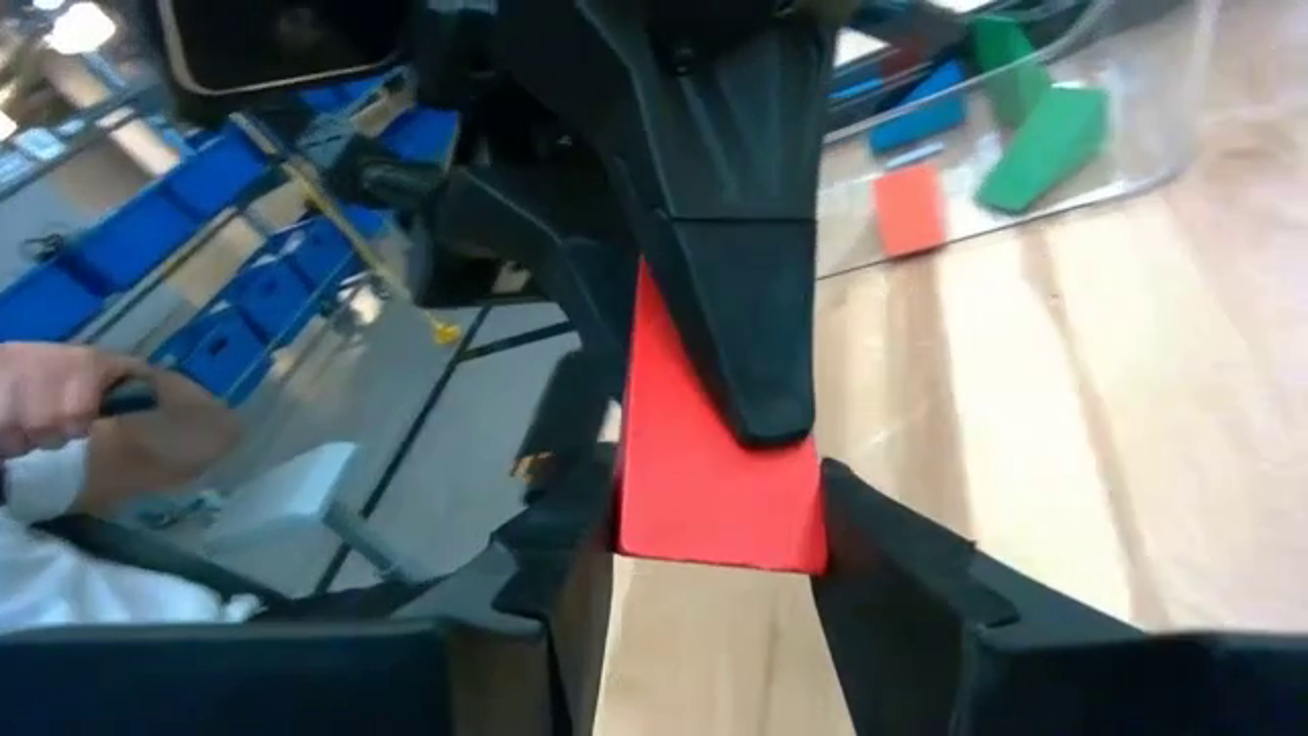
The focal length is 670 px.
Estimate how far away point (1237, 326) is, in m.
0.231
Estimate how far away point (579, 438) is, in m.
0.374
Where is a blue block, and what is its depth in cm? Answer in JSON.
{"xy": [928, 121], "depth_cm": 40.2}
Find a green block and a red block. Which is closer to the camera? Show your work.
Green block: pixel (1055, 144), depth ≈ 32.0 cm
Red block: pixel (720, 501), depth ≈ 9.6 cm
Compare the depths: 9.6 < 32.0
Closer to the camera: red block
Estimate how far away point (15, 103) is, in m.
2.648
